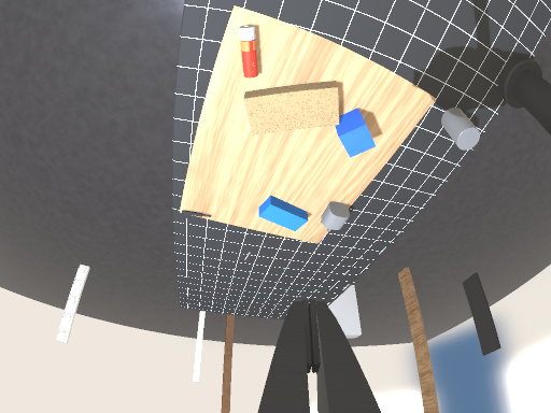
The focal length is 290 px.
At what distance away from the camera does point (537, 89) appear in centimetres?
25.1

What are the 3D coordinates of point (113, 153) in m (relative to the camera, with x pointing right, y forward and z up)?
(-0.893, 1.382, 0.294)

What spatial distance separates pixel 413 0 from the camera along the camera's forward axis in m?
0.25

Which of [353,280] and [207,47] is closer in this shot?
[207,47]

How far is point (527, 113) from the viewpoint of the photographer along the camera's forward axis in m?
1.13

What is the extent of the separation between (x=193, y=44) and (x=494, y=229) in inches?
104.38

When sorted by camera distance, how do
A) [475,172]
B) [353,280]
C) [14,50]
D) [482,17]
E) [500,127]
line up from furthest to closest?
[475,172], [500,127], [14,50], [353,280], [482,17]

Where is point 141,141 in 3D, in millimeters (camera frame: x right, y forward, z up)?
(-691, 1337, 336)

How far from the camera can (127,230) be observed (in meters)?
1.92

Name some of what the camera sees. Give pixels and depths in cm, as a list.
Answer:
- box (293,107): 35.3 cm
- cylinder (460,128): 33.8 cm
- battery (249,51): 29.9 cm
- block (354,133): 35.8 cm
- plug (195,213): 53.9 cm
- charger (335,216): 49.9 cm

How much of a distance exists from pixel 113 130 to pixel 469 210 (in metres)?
2.36

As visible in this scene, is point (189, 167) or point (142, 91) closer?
point (189, 167)

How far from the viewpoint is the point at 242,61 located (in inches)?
12.37

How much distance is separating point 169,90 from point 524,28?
4.097 ft

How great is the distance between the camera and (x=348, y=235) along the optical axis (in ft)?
1.99

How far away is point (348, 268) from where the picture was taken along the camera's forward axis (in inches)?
28.39

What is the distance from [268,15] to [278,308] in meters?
0.86

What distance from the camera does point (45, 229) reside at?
1935mm
